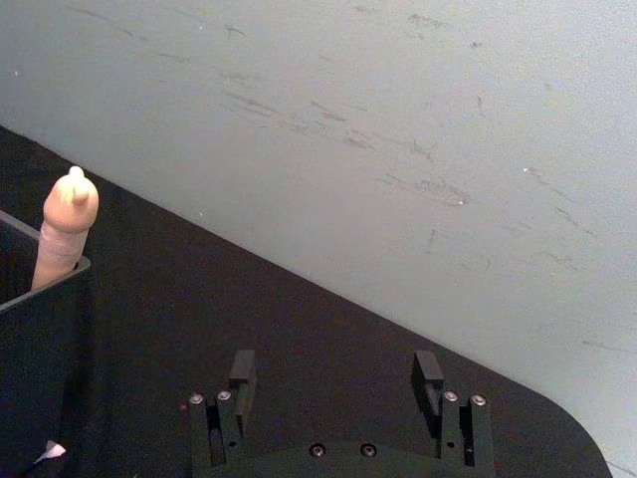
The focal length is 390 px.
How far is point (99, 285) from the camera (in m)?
0.336
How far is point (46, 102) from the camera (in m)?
0.485
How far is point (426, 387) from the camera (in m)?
0.147
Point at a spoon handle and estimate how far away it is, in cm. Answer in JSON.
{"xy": [69, 224], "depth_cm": 14.1}
